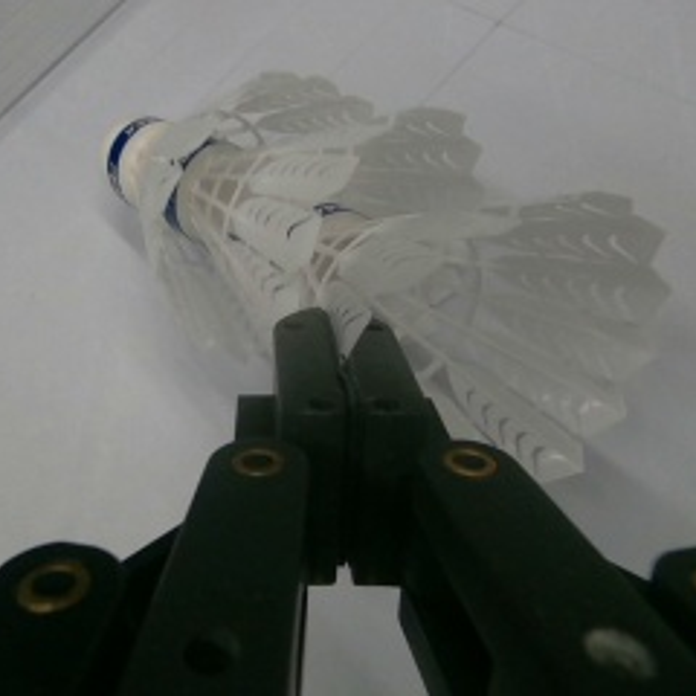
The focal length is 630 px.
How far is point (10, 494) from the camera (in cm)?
16.6
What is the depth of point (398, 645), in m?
0.13
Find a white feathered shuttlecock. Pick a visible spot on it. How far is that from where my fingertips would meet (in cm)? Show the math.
Where the fingertips would meet: pixel (327, 384), depth: about 11.2 cm
White feathered shuttlecock: pixel (311, 201), depth: about 12.1 cm
Forward = object depth - fingertip depth = 12.1 - 11.2 = 0.9 cm
Right of the fingertips: about -0.2 cm
Down from the fingertips: about -3.4 cm
Straight-line distance = sqrt(forward^2 + right^2 + down^2) = sqrt(0.9^2 + (-0.2)^2 + (-3.4)^2) = 3.5 cm
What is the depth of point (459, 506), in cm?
6.5
